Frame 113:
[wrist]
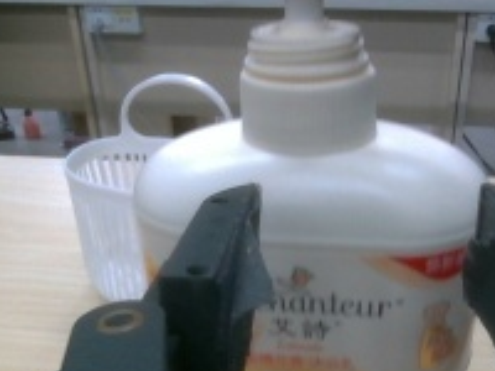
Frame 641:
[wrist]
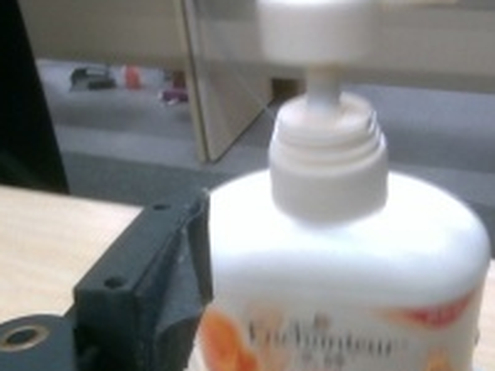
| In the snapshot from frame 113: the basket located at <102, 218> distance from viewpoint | 0.353 m |
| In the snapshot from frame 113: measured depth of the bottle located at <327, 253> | 0.129 m |
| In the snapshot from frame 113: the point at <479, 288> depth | 0.096 m |
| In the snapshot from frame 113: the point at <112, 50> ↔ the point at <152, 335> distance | 1.847 m |
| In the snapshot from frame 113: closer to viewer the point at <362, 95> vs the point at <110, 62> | the point at <362, 95> |
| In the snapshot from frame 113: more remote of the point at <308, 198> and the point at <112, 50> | the point at <112, 50> |
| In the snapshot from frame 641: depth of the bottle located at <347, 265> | 0.150 m |
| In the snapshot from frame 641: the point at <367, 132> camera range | 0.146 m |
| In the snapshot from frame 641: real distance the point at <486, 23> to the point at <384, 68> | 0.300 m |
